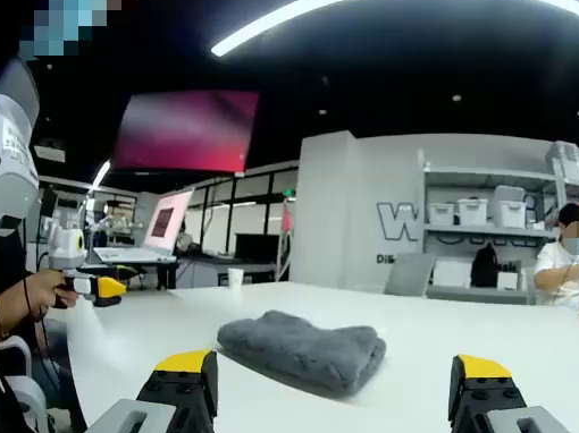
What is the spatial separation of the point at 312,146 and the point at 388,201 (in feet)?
4.852

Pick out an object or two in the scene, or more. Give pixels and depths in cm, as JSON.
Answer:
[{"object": "towel", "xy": [302, 351], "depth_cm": 29.7}]

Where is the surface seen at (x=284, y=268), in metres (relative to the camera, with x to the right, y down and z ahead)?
(-0.080, 0.744, 3.431)

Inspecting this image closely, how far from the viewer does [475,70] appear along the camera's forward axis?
1.637 metres

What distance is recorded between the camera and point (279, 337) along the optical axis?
0.341m

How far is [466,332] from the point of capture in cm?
43.9

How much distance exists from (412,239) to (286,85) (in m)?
2.619

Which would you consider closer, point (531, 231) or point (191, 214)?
point (531, 231)

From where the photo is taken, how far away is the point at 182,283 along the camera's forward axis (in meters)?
2.594

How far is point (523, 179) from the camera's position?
1604mm

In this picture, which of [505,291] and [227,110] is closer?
[227,110]

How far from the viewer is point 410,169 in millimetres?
3014

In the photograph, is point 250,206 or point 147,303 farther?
point 250,206

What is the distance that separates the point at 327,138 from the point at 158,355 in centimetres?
370.7

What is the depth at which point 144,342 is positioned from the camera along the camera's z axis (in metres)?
0.336

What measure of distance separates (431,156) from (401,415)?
3404 millimetres

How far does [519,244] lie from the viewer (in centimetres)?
197.2

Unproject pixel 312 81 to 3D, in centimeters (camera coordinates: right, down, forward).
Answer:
(22.4, -169.7, 264.1)
